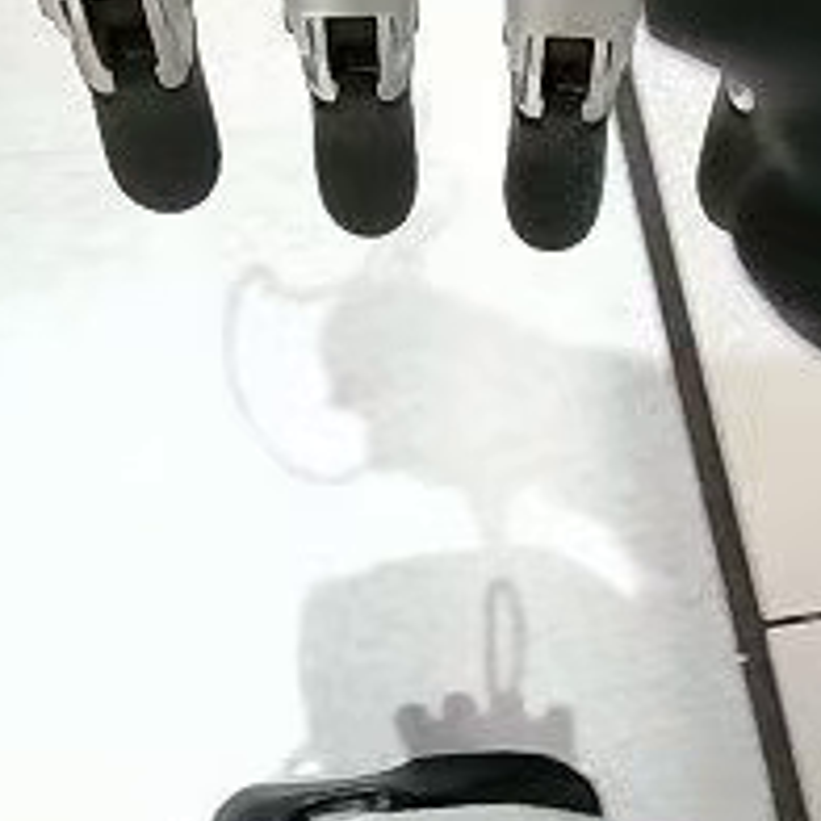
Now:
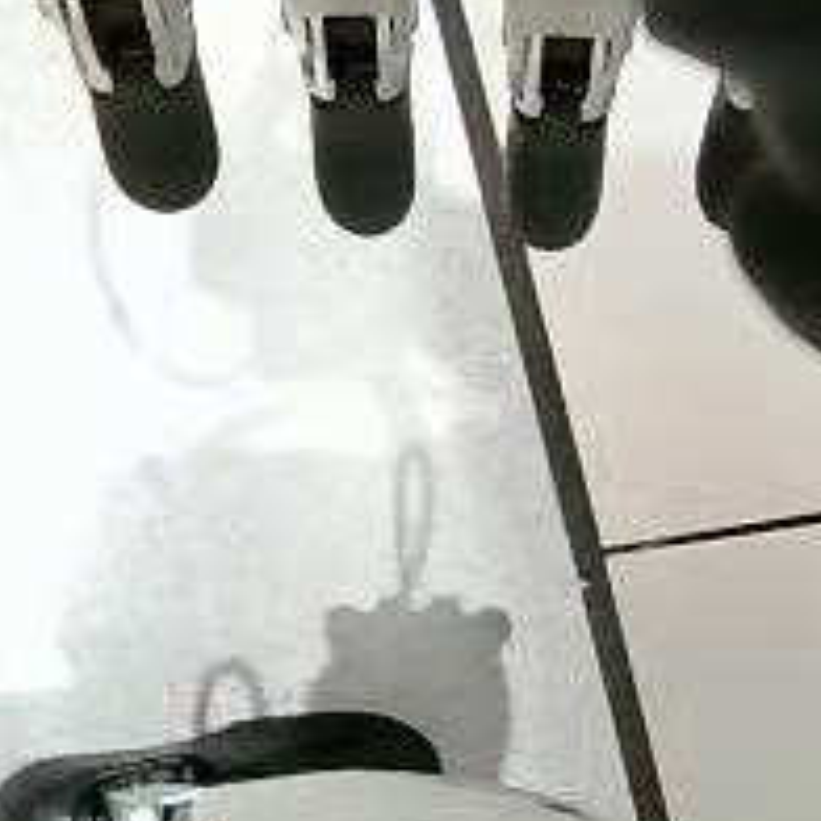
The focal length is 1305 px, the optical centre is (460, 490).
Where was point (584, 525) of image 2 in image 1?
[745, 603]
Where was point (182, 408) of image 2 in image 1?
[388, 478]
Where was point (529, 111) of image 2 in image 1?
on the gripper
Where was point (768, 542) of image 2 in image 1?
out of view
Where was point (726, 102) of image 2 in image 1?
on the gripper
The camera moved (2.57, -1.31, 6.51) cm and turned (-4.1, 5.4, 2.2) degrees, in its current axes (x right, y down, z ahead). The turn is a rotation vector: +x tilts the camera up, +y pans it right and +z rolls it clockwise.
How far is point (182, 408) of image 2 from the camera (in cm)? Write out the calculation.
Same point in image 1: (388, 478)
Lens distortion: small
Corrected for the turn = (388, 478) rotated by (4.1, -5.4, -2.2) degrees = (261, 389)
Parallax in x = 261 - 182 = 79 px
Pixels from centre = 261 - 460 = -199 px
Depth = (focal length * move right - pixels from centre * move ahead) / parallax = (1305 * 2.57 - (-199) * 6.51) / 79 = (3353.85 - (-1295.49)) / 79 = 4649.34 / 79 = 58.9 cm
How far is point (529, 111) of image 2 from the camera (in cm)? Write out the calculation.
Same point in image 1: it moves with the camera, so can't triangulate
Estimated depth ~ 18.3 cm
